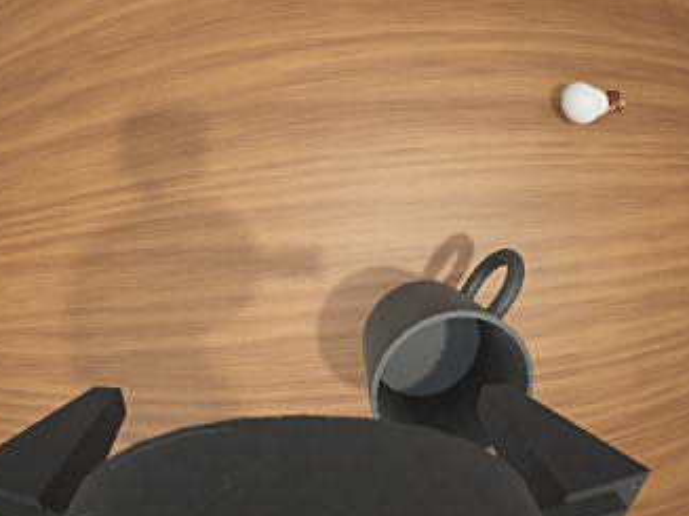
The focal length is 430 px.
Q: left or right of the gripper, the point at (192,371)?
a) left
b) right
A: a)
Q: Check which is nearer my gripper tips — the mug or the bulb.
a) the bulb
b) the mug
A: b)
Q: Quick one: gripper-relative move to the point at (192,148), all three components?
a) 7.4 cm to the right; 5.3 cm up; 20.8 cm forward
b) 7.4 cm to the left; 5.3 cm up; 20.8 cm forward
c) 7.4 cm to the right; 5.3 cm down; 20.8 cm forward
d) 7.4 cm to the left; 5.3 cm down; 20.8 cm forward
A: b)
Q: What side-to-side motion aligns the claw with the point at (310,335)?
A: 0.6 cm to the right
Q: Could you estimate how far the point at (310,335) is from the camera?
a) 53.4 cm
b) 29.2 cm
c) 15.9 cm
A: b)
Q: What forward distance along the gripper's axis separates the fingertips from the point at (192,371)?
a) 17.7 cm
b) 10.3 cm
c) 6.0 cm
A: a)
